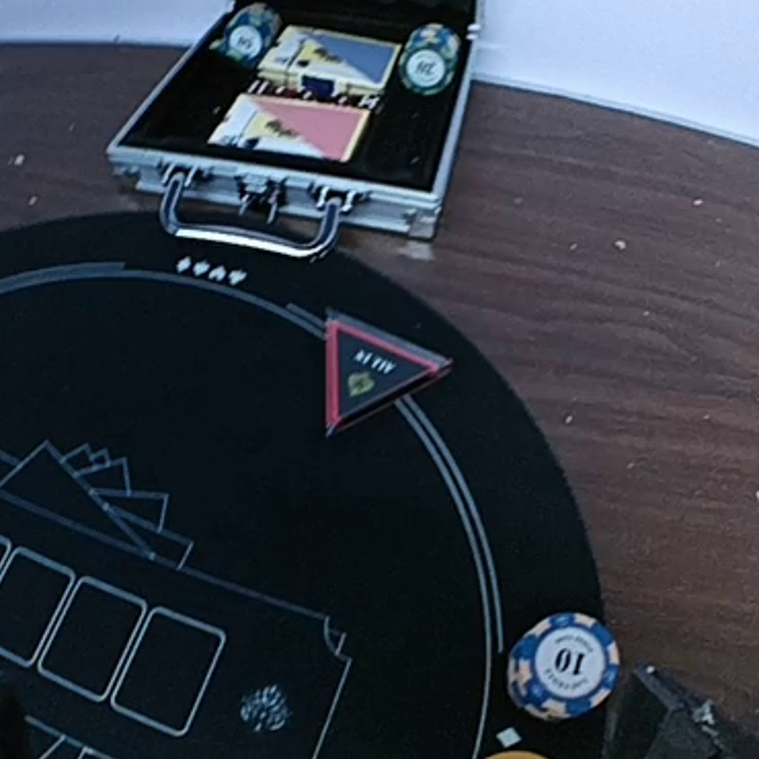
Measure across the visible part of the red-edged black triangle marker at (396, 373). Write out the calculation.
Physical size ≈ 5.6 cm
Edge pixels: (327, 373), (444, 373)
Apparent size = 444 - 327 = 117 px
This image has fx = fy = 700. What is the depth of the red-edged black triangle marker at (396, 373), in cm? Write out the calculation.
Depth = focal length × physical size / apparent size = 700 × 5.6 / 117 = 33.5 cm
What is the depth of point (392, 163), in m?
0.404
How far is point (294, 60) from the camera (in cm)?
47.0
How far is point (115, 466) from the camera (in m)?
0.309
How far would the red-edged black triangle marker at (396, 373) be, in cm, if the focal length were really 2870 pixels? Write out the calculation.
Depth = focal length × physical size / apparent size = 2870 × 5.6 / 117 = 137.4 cm
